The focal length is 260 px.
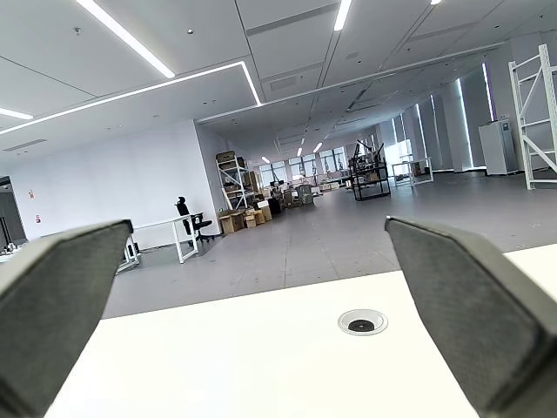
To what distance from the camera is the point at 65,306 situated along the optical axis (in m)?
0.06

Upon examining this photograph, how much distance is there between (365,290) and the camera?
0.45m

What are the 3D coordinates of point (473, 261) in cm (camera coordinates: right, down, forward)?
(4.2, 0.9, 5.7)

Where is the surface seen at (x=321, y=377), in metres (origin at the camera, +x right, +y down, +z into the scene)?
(0.046, 0.164, 0.276)

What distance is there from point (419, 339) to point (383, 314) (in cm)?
6.5

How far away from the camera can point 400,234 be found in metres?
0.09

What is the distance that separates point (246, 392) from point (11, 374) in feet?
0.90

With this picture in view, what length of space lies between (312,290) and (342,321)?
126 millimetres

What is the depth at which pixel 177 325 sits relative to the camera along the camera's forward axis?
47.2 centimetres

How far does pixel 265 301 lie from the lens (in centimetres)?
49.1

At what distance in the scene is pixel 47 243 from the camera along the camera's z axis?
0.06 metres

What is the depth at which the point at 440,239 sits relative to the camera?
0.07 metres

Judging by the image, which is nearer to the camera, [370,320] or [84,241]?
[84,241]

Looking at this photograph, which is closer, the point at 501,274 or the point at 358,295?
the point at 501,274

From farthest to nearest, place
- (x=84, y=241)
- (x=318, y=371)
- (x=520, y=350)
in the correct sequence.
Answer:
(x=318, y=371)
(x=84, y=241)
(x=520, y=350)

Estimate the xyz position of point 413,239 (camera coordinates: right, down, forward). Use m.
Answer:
(0.041, 0.006, 0.078)

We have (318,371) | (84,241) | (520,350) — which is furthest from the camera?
(318,371)

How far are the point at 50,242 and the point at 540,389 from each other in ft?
0.34

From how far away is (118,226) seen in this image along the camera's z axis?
8.8 centimetres

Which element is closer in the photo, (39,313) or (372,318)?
(39,313)

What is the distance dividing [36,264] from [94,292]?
22mm

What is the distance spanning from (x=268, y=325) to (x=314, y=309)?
7.7 cm

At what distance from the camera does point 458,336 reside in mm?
64
